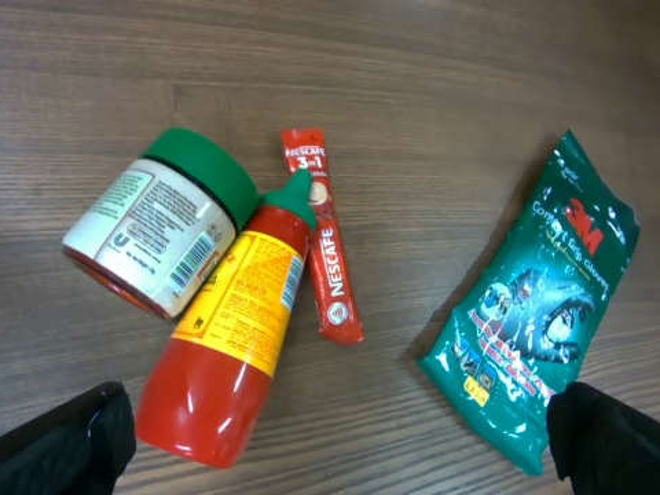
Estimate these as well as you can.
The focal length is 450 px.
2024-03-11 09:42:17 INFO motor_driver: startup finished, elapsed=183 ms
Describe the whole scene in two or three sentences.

A jar with a green lid, a red squeeze bottle with a green cap, a slim red Nescafe sachet and a green 3M glove packet lie on a brown wood-grain surface. The jar, bottle and sachet are grouped together, while the packet lies apart on the right. Two black gripper fingers show at the lower corners.

Work out whether the green lid located at 211,171 or point 264,68 is the more distant one.

point 264,68

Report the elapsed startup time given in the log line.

The elapsed startup time was 183 ms.

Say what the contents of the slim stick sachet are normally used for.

They are normally mixed with hot water to make a cup of instant coffee.

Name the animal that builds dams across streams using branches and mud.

The beaver

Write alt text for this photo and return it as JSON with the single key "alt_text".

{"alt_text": "Several packaged household items lying on a brown wood-grain tabletop, with black gripper fingers at the lower corners."}

